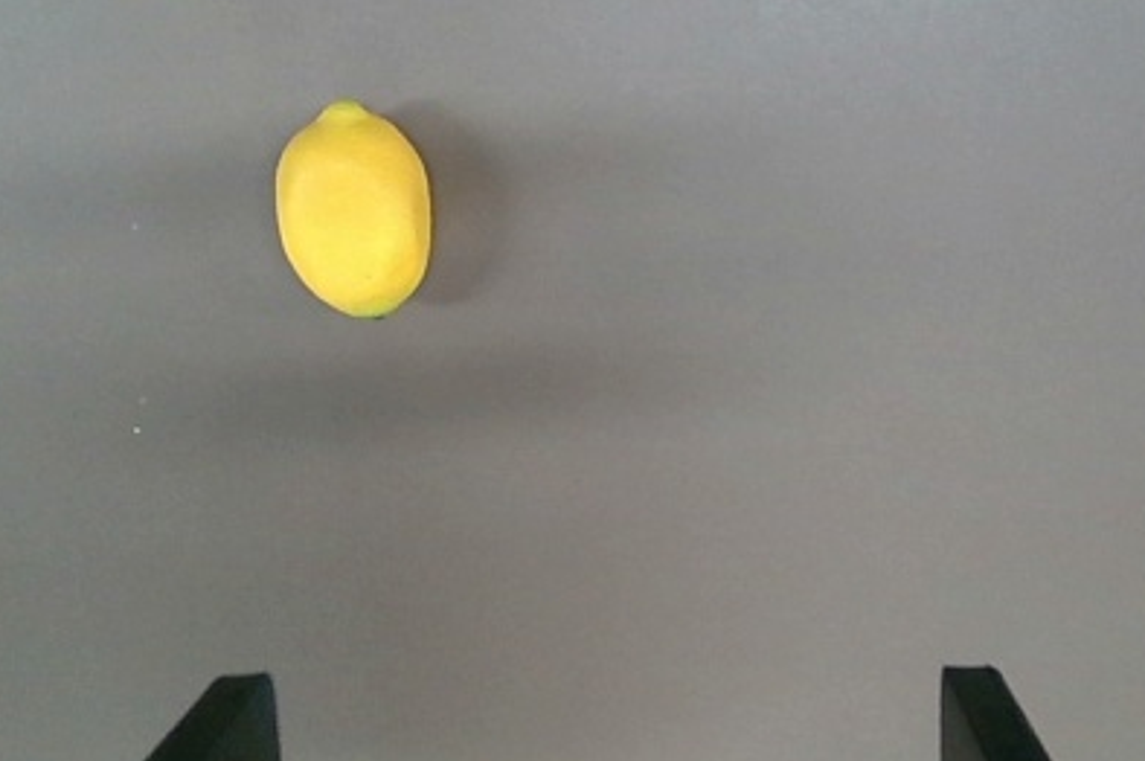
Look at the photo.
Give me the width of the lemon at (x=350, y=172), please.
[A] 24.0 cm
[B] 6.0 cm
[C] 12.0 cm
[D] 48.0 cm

B

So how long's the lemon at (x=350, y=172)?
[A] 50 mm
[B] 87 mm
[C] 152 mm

B

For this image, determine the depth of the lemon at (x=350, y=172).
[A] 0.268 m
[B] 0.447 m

B

